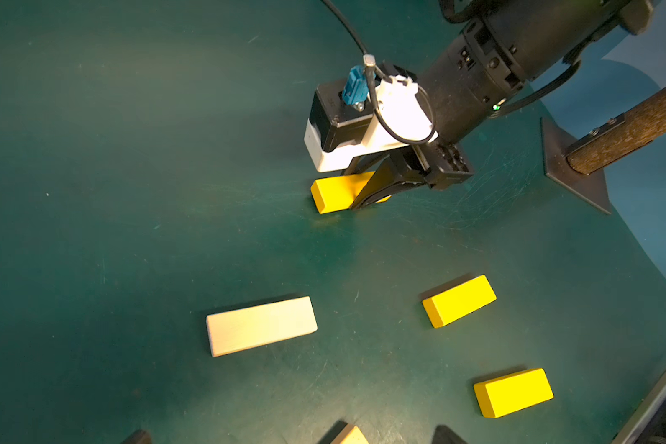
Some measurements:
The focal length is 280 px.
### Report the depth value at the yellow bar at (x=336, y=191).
Around 27.3 cm.

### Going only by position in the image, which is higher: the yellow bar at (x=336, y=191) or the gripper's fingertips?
The yellow bar at (x=336, y=191).

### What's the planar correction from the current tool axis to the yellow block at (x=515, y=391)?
Right 22.0 cm, then down 14.5 cm.

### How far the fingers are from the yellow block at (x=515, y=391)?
Around 29.4 cm.

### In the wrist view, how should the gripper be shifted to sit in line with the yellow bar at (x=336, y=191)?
Right 4.2 cm, then up 2.1 cm.

